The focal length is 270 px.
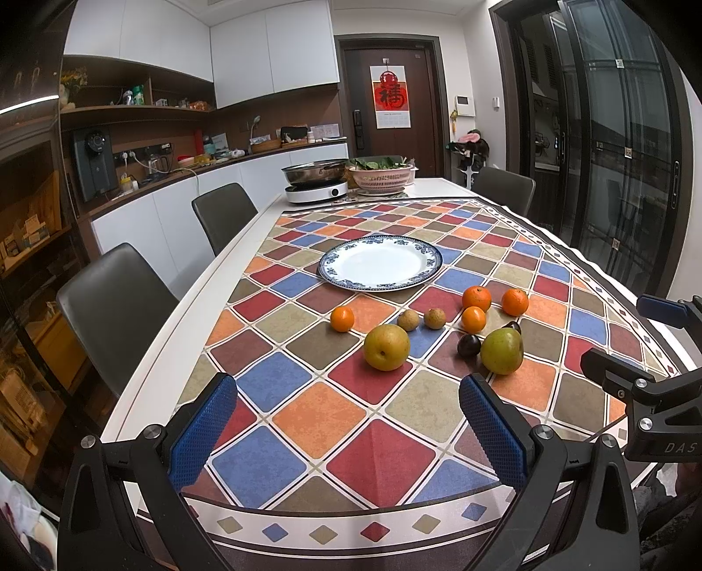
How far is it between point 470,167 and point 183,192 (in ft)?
7.192

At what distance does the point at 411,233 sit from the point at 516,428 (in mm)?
585

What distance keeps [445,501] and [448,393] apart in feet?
0.363

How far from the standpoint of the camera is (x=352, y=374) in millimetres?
280

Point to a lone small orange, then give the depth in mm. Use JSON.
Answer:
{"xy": [342, 319], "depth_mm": 327}

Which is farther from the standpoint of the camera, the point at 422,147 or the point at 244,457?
the point at 422,147

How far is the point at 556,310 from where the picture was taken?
31.5cm

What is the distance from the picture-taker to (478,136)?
1.886 meters

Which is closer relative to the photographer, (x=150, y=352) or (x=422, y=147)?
(x=150, y=352)

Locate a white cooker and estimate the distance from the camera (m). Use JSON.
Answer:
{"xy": [316, 194], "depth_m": 0.928}

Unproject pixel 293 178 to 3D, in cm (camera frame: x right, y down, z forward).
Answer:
(-21.0, -45.9, 94.8)

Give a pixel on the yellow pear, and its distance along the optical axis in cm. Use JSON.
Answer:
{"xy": [386, 347], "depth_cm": 25.5}

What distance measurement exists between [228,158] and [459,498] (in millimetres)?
2442

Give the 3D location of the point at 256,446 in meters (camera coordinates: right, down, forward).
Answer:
(-0.084, 0.137, 0.212)

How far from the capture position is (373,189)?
3.107 ft

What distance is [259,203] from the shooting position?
2083 millimetres

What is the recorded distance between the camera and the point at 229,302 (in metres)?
0.429

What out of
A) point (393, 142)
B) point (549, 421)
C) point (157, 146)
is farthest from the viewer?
point (393, 142)

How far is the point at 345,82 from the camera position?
1828 millimetres

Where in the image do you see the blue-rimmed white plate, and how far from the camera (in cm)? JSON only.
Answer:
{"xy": [428, 268], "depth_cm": 43.1}

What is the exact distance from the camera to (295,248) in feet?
1.974
